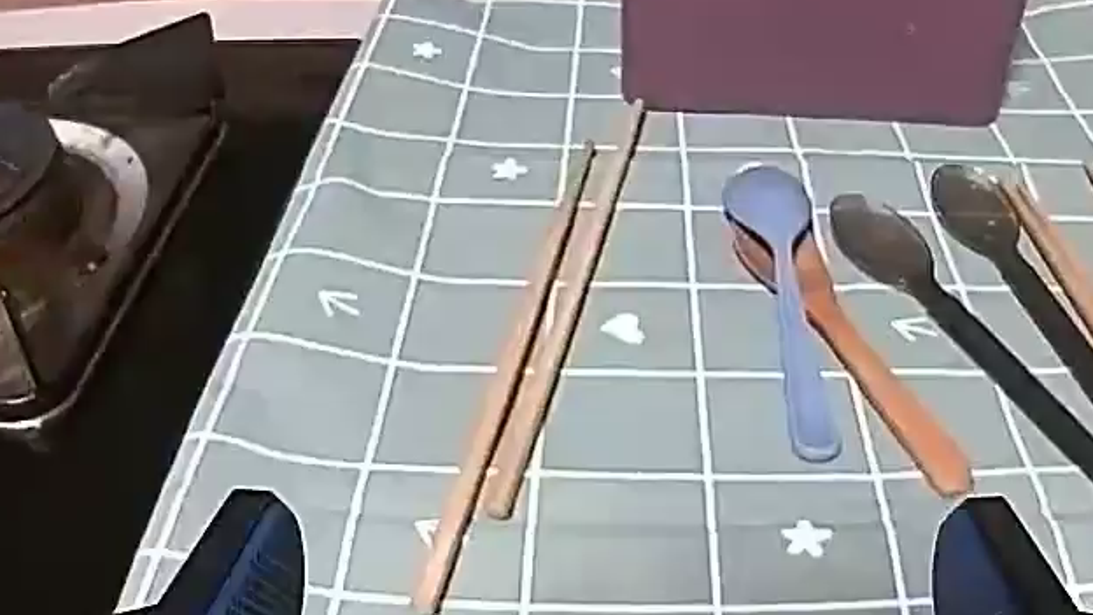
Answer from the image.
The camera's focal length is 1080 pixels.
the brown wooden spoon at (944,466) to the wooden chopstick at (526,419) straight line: 0.13 m
